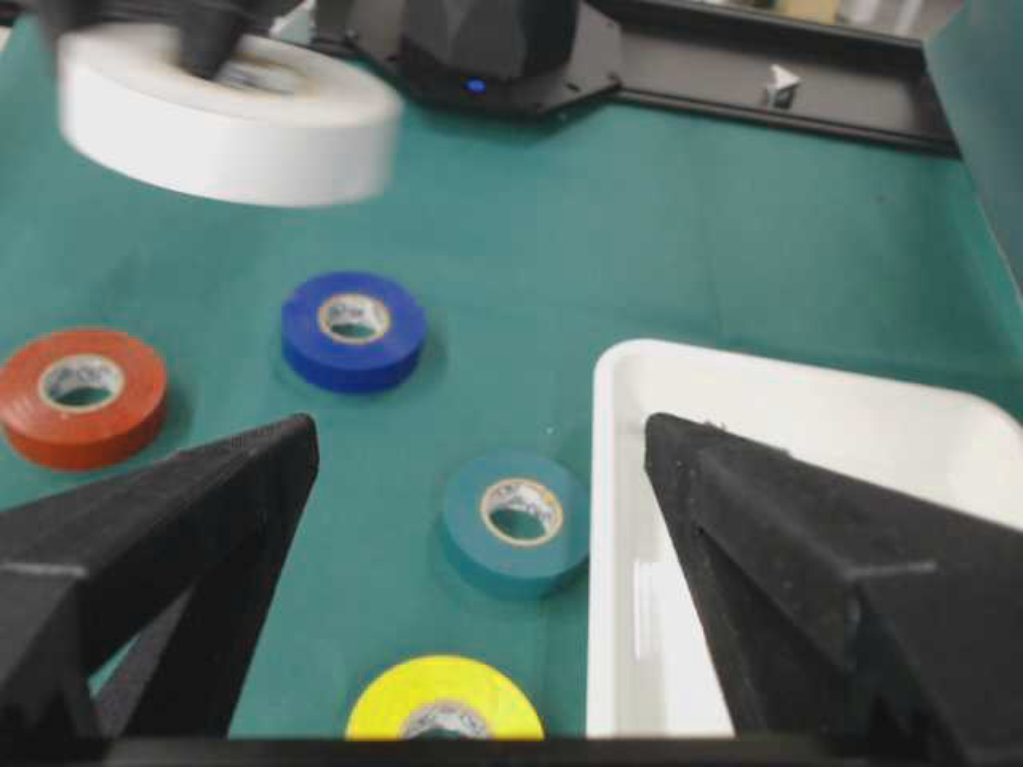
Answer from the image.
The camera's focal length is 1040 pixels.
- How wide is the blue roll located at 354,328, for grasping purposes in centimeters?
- 7.0 centimetres
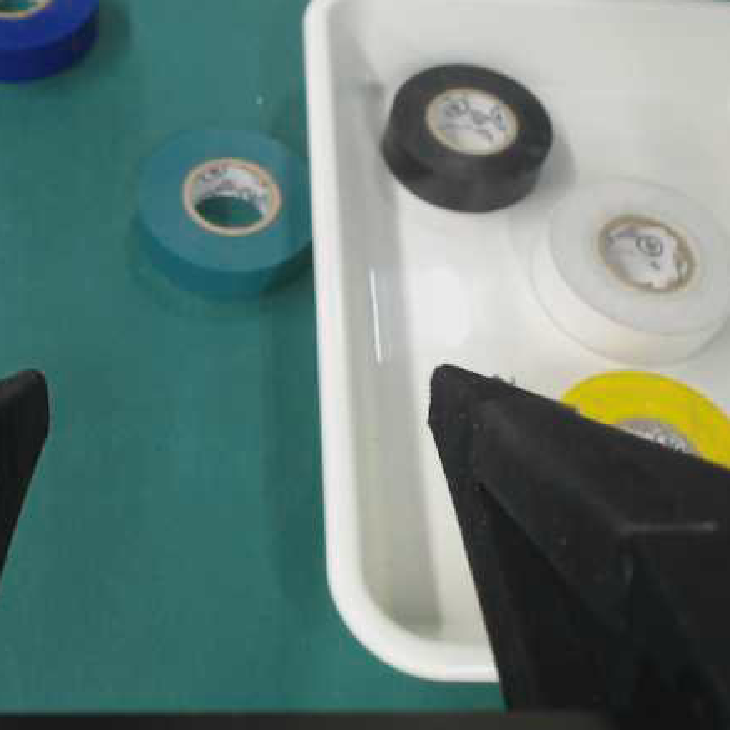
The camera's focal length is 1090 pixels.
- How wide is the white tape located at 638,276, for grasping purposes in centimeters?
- 7.2 centimetres
